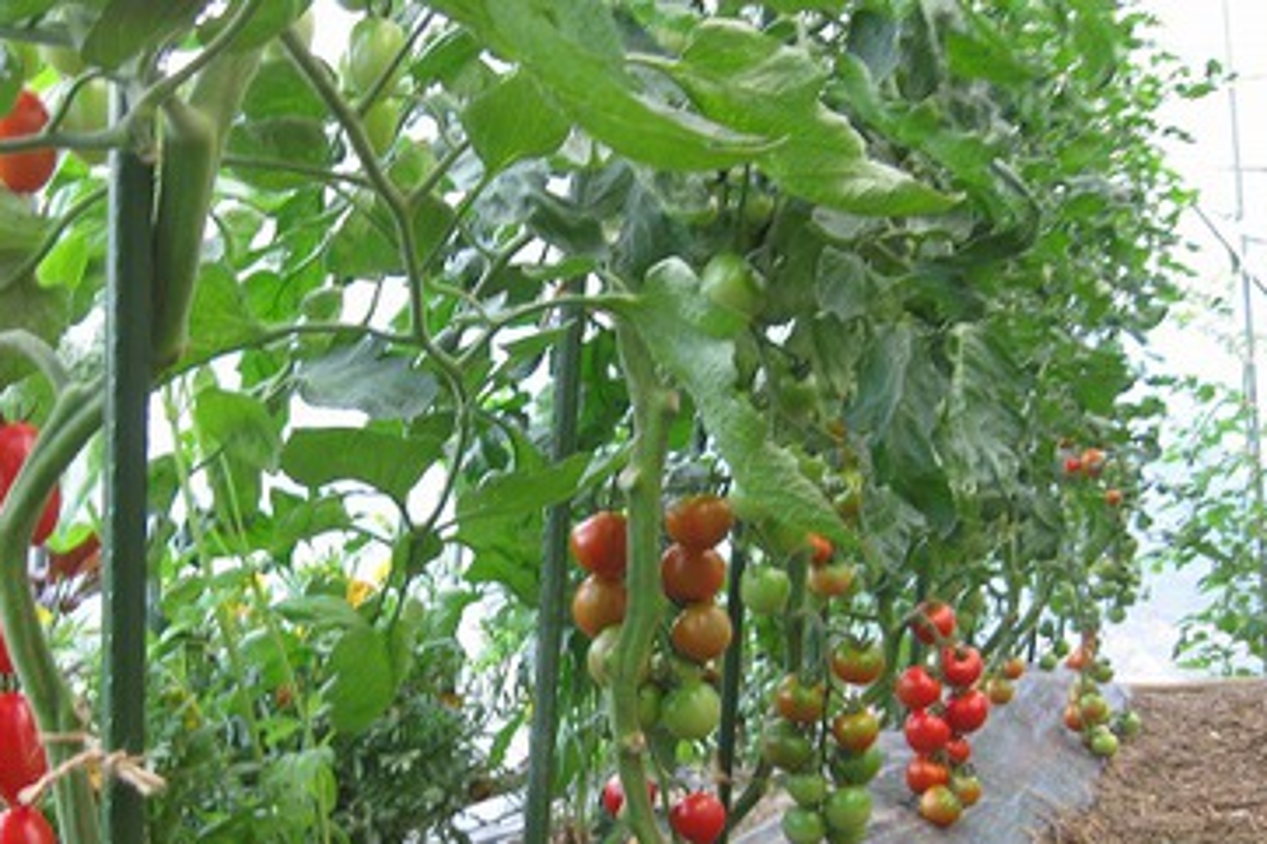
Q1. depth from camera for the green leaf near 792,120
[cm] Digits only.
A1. 89.7

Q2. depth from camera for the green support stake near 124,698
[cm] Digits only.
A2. 95.9

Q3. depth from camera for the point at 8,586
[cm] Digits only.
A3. 94.9

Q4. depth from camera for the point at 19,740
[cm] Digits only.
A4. 96.8

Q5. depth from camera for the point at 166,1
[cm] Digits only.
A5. 78.7

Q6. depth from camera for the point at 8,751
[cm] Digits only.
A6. 96.8

